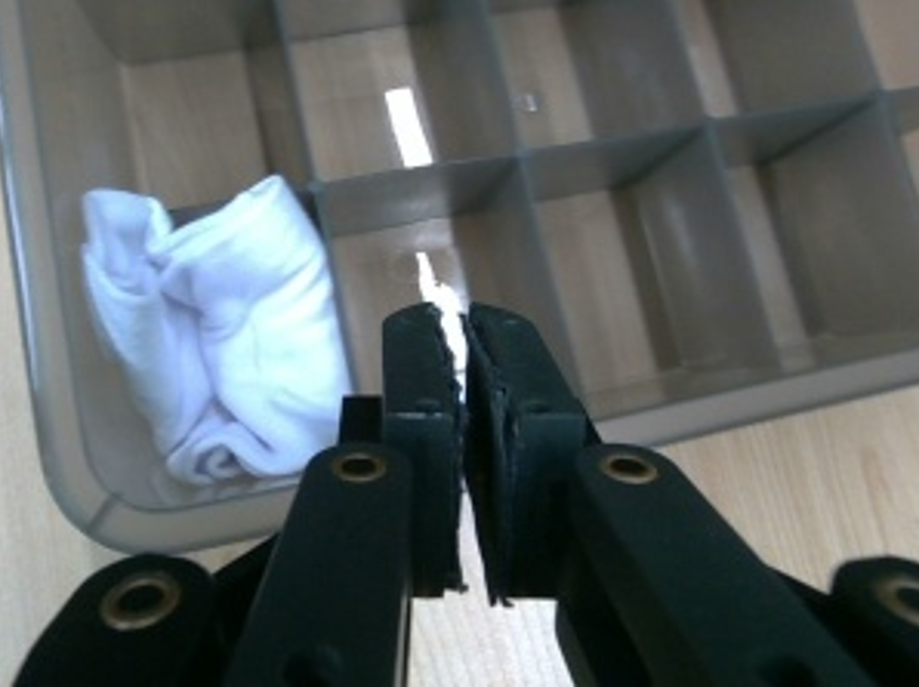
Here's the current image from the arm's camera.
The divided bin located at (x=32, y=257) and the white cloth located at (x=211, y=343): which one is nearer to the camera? divided bin
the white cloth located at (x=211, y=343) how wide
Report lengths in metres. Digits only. 0.057
